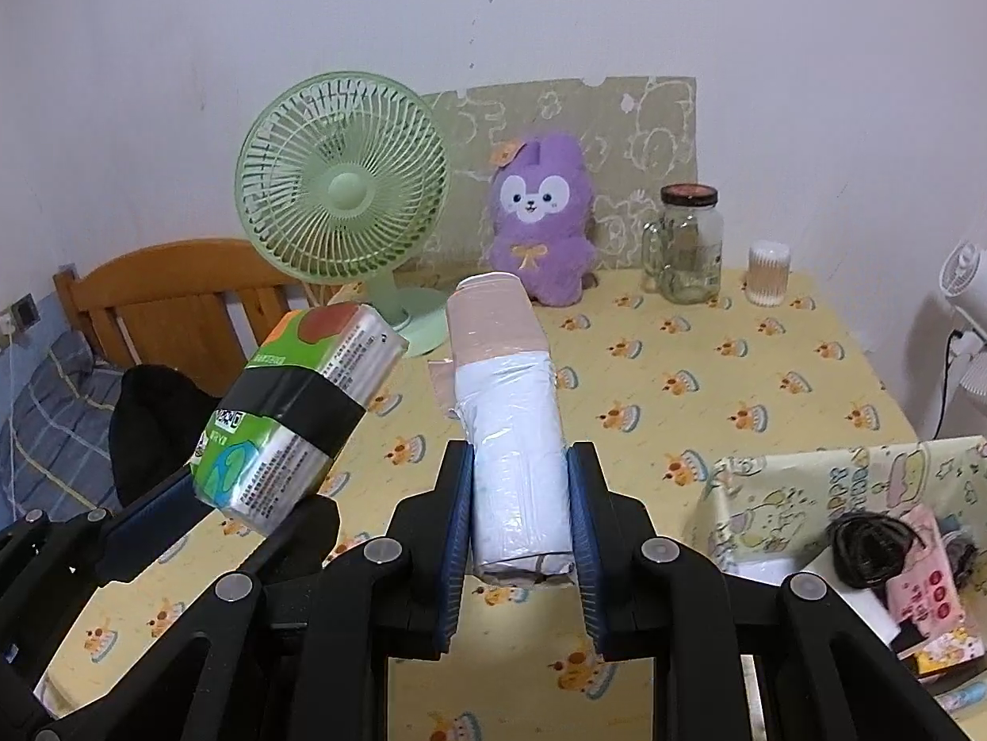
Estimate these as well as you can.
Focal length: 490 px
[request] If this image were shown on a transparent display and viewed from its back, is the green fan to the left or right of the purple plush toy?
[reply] right
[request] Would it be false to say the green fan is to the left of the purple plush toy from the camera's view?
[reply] no
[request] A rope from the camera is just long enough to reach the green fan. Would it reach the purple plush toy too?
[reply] no
